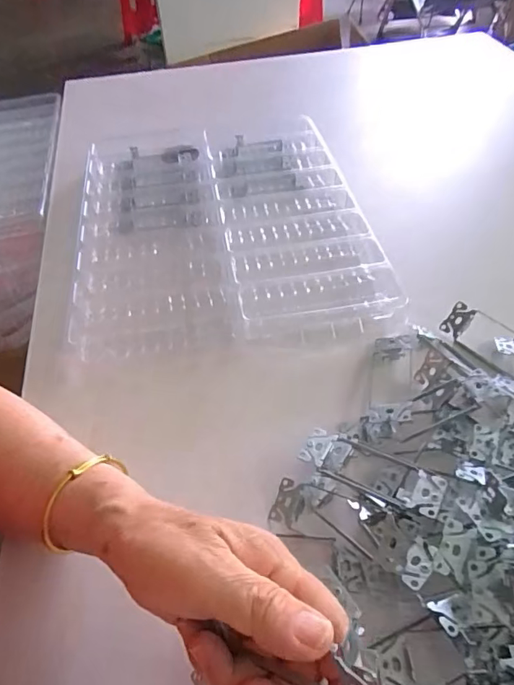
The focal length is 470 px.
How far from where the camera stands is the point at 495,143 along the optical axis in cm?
87.1

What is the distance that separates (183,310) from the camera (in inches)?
19.94

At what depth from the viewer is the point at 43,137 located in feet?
2.665

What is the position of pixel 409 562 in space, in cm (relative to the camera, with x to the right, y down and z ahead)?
(9.9, 14.3, 30.2)

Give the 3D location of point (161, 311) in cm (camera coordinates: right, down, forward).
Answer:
(-10.3, -3.3, 50.5)

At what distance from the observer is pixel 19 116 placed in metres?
0.830

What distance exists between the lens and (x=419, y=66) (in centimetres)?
94.3

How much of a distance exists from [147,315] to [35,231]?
0.286 m

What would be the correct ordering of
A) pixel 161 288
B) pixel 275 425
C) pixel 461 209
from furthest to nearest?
1. pixel 461 209
2. pixel 161 288
3. pixel 275 425

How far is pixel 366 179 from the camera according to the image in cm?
103.9

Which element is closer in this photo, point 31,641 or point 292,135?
point 31,641

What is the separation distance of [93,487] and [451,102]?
99.5 centimetres

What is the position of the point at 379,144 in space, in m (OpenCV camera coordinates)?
(0.270, -0.434, 1.021)

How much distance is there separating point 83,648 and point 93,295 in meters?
0.340

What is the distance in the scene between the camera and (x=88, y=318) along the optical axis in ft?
1.598

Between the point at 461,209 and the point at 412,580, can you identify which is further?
the point at 461,209

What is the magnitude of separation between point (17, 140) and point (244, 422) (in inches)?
27.97

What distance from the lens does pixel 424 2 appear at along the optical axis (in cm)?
232.6

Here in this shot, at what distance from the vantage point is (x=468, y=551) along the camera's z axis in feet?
0.948

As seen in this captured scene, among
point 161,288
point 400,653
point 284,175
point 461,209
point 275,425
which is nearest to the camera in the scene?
point 400,653

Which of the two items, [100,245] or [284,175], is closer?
[100,245]

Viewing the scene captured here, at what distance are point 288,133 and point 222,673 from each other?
67.3 cm

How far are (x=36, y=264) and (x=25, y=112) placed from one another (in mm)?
322
